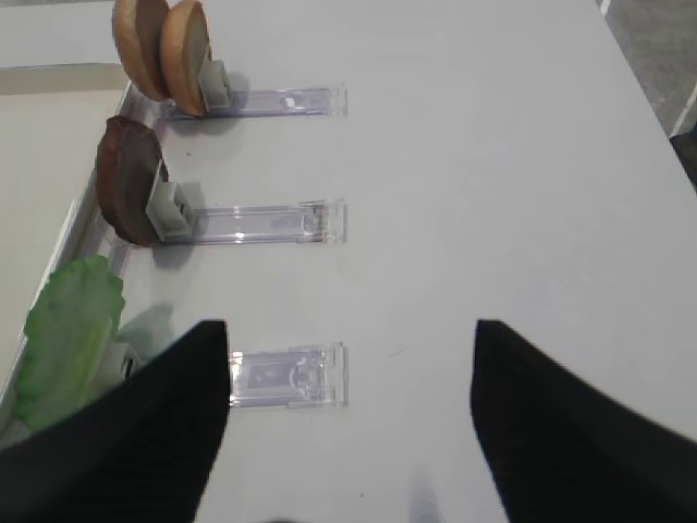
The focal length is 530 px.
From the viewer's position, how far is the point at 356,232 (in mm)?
407

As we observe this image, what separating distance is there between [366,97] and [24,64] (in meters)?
0.358

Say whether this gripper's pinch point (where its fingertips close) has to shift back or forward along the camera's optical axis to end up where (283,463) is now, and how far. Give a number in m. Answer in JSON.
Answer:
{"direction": "forward", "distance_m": 0.186}

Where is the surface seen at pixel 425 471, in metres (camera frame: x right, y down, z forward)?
(0.042, 0.128, 0.302)

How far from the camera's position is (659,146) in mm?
443

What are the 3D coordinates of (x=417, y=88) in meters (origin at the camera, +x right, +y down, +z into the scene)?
(0.063, -0.148, 0.507)

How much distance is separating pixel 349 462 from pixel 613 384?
0.167 meters

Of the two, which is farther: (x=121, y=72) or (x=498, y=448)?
(x=121, y=72)

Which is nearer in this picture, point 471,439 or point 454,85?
point 471,439

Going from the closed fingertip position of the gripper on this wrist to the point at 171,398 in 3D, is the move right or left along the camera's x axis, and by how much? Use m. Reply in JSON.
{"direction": "left", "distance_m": 0.029}

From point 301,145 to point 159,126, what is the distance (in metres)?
0.136

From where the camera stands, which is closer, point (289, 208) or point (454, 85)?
point (289, 208)

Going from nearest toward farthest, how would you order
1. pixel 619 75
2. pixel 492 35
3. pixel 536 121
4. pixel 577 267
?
pixel 577 267 < pixel 536 121 < pixel 619 75 < pixel 492 35

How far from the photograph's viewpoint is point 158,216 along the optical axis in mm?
389

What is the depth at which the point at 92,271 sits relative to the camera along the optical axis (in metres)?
0.305

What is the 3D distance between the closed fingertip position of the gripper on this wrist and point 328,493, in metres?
0.209

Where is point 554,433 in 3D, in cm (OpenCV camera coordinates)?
(3.0, 2.8, 7.9)

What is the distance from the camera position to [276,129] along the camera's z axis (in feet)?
1.586

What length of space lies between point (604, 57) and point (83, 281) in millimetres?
497

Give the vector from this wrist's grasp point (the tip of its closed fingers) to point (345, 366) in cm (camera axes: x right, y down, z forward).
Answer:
(-0.3, 5.3, 21.9)

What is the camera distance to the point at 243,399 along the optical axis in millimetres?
332

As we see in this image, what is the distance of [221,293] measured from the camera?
0.381 metres

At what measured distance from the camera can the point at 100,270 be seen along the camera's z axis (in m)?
0.316

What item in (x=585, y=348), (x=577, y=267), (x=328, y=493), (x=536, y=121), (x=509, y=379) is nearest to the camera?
(x=509, y=379)

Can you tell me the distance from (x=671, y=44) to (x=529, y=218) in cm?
144.8

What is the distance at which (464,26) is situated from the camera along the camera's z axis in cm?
56.6

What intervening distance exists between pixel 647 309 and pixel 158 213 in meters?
0.344
